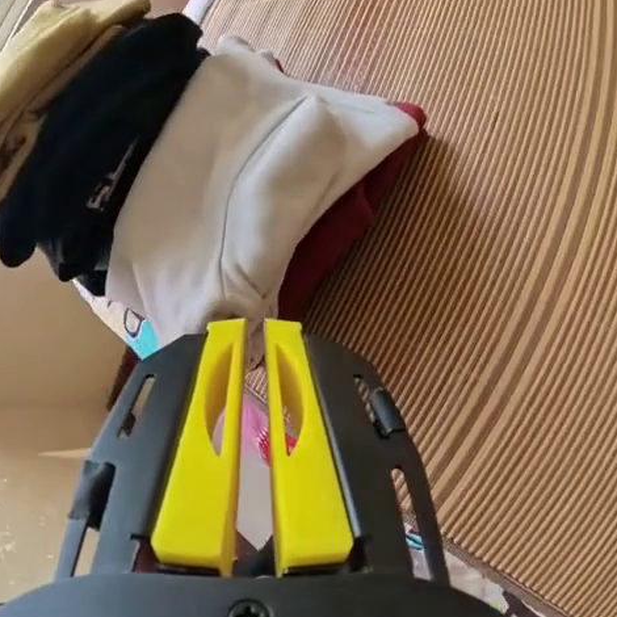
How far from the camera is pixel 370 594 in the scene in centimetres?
4.5

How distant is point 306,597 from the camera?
0.144ft

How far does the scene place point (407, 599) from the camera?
0.045 metres

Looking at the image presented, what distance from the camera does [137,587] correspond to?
0.041m

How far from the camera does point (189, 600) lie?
4.1cm

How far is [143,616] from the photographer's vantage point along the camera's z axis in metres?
0.037

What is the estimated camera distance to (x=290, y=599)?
4.3 centimetres

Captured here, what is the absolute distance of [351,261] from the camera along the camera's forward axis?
24.9 centimetres
